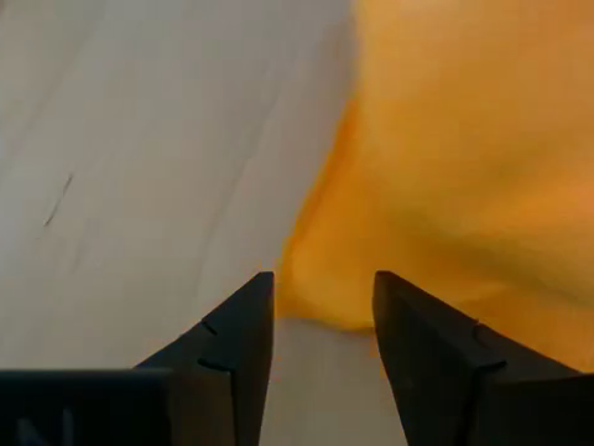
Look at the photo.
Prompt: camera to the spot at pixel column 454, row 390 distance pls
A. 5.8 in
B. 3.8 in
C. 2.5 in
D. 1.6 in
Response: C

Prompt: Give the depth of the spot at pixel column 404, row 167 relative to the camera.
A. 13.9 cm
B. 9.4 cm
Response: A

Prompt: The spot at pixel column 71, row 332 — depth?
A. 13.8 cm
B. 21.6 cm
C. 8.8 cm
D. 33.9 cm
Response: A

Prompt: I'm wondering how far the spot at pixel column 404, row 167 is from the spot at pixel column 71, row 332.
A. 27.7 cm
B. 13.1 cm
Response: B

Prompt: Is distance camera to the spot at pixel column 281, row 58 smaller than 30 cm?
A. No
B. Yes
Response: B

